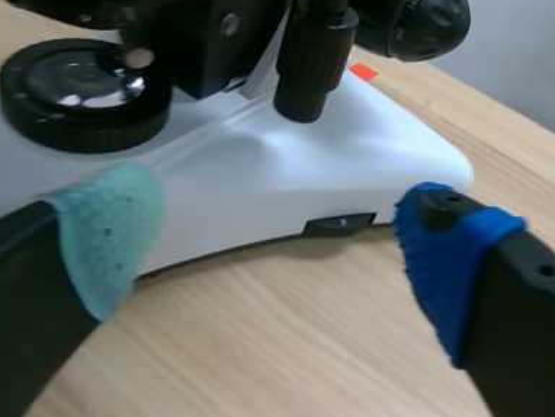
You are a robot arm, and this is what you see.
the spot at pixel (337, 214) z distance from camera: 30 centimetres
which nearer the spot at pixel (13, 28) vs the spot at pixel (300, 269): the spot at pixel (300, 269)
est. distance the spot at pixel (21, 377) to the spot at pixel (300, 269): 20 centimetres
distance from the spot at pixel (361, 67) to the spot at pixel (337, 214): 22 centimetres
